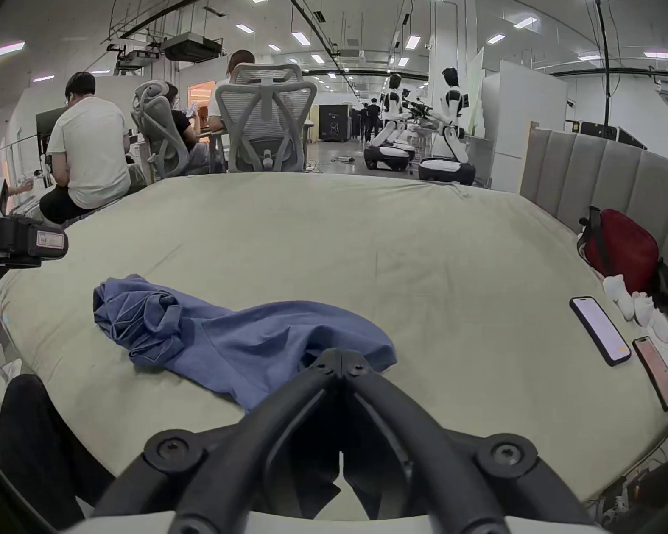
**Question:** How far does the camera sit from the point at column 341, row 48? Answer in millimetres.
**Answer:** 5548 mm.

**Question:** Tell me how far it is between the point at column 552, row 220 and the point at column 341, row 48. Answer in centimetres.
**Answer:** Looks like 839 cm.

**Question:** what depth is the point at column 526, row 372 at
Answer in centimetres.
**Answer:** About 22 cm from the camera.

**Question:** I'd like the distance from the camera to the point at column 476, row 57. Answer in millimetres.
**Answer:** It's 2127 mm away.

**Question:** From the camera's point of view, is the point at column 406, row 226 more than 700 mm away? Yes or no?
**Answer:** No

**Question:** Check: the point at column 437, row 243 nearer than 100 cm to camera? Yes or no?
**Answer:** Yes

